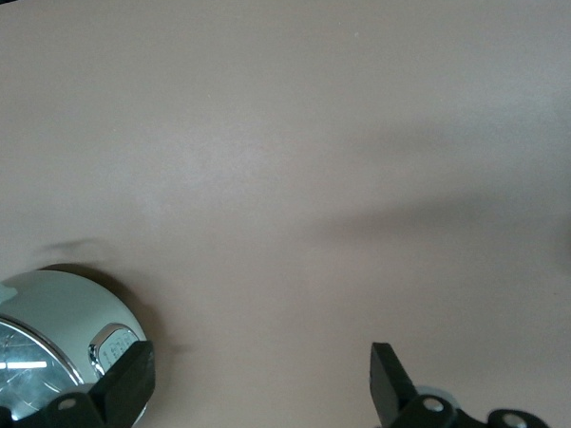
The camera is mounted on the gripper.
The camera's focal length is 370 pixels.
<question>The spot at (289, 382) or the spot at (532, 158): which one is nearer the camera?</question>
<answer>the spot at (532, 158)</answer>
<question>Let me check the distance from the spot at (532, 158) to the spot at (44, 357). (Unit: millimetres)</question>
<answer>roughly 587 millimetres</answer>
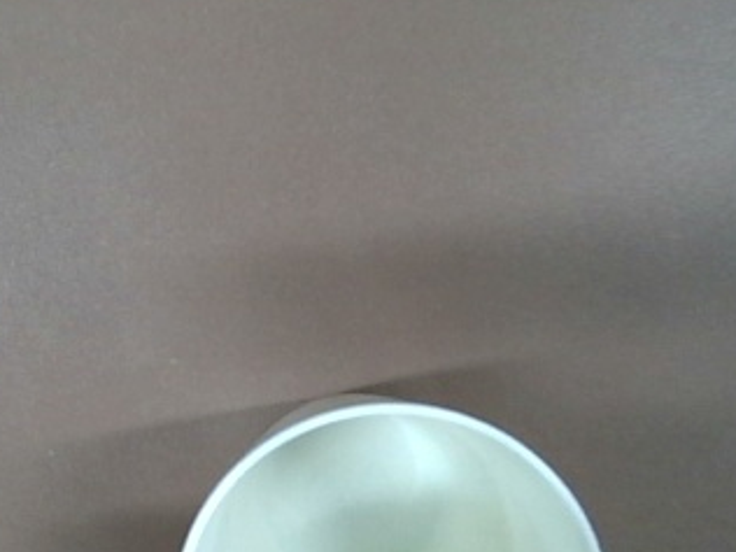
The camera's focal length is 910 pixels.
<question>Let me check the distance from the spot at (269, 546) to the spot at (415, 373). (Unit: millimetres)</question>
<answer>roughly 60 millimetres</answer>
